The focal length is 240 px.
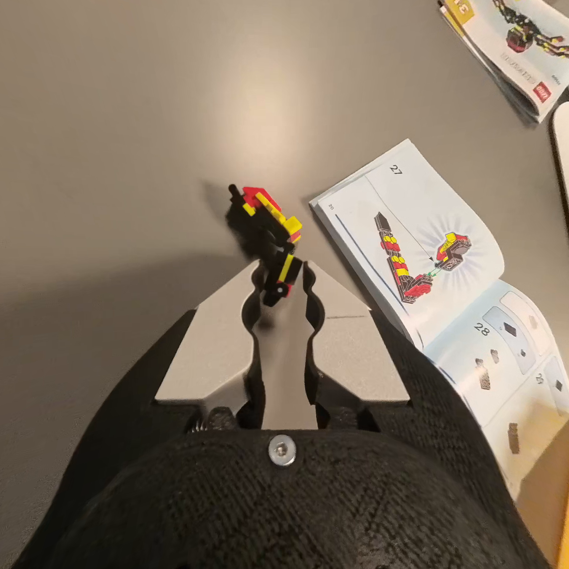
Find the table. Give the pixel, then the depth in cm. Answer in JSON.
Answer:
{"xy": [123, 123], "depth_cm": 14.4}

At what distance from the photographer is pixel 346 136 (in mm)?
178

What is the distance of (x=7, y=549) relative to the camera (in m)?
0.116

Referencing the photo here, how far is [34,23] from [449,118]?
0.290 metres

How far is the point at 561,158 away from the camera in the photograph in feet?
0.721

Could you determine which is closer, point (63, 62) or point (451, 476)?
point (451, 476)

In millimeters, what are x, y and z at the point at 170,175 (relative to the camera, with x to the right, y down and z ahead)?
(-71, -68, 148)

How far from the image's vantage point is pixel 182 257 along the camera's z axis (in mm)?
146

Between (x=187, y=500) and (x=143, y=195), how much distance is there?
0.500 feet

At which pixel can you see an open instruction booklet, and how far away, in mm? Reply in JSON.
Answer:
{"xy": [431, 261], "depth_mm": 170}

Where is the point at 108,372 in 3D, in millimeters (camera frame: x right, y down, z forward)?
(-97, 49, 132)

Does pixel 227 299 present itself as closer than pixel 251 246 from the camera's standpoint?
Yes

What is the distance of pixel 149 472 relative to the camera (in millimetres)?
47

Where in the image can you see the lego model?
(265, 240)

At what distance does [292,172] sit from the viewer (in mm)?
166

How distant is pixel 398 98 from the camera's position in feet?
0.624

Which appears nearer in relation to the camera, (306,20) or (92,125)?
(92,125)

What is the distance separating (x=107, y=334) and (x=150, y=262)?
46 mm

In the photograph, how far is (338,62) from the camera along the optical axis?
0.181 m

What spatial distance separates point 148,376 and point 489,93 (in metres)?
0.329
